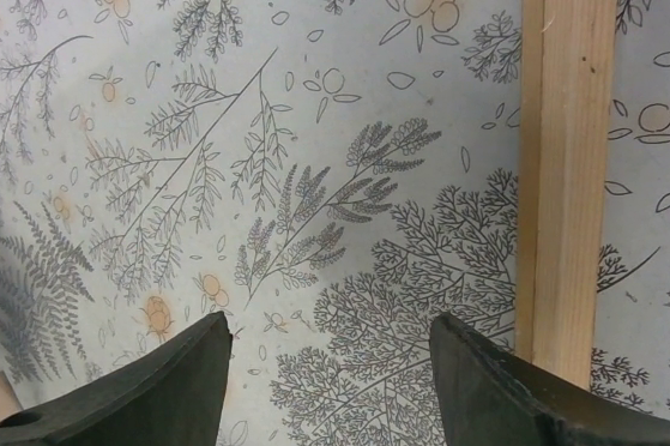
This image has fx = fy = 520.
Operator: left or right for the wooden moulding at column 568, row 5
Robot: right
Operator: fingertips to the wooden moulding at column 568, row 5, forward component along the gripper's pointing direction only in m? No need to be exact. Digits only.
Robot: 0.05
